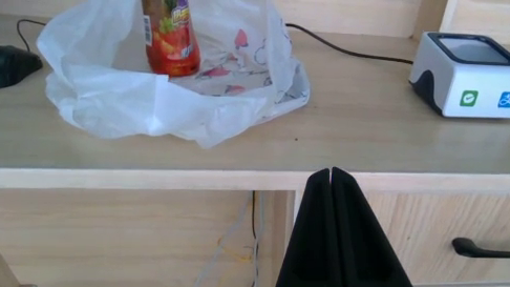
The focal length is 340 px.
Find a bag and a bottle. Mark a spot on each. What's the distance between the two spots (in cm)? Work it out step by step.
Bag: at (161, 106), depth ~ 23.3 cm
Bottle: at (172, 48), depth ~ 40.3 cm
Gap across the image ~ 12.6 cm
Depth gap = 40.3 - 23.3 = 17.0 cm
Distance = sqrt(gap across the image**2 + depth gap**2) = sqrt(12.6**2 + 17.0**2) = 21.2 cm
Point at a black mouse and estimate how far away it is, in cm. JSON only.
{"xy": [2, 64], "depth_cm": 36.7}
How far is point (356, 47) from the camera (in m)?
0.564
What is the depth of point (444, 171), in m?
0.284
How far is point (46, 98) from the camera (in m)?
0.352
